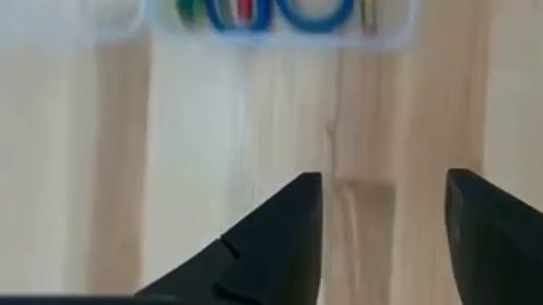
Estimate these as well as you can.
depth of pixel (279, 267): 6.9 cm.
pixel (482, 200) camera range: 8.6 cm.
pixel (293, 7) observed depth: 26.7 cm.
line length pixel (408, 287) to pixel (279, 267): 23.0 cm.
